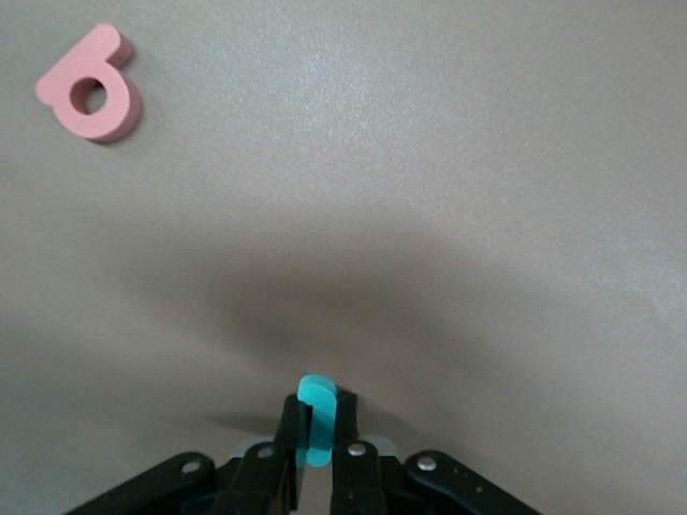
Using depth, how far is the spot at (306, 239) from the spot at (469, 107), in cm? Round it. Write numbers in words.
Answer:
seven centimetres
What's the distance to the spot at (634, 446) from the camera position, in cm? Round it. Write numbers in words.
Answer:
sixteen centimetres
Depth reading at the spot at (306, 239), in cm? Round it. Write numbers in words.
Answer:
fifteen centimetres
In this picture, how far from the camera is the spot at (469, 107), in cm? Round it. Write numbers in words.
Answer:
fourteen centimetres
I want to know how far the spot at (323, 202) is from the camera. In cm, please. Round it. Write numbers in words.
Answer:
fourteen centimetres
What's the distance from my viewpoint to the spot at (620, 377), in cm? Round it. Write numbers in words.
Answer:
sixteen centimetres
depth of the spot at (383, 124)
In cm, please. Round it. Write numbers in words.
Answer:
fourteen centimetres
